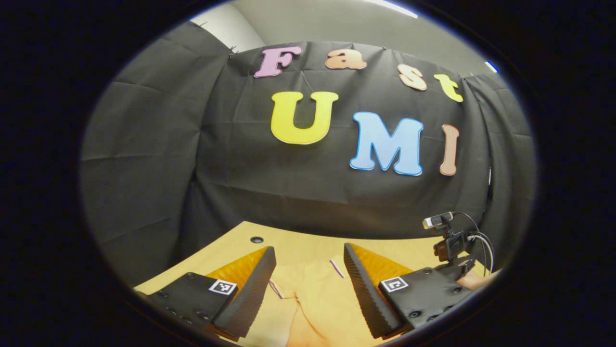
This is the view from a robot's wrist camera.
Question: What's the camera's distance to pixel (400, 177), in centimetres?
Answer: 65.4 cm

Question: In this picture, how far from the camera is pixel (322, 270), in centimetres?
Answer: 44.9 cm

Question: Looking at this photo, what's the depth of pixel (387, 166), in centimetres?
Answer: 67.5 cm

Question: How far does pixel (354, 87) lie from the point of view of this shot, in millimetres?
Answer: 694 mm

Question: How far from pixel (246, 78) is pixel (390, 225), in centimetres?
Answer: 139.1 cm

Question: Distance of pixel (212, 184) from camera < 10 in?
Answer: no

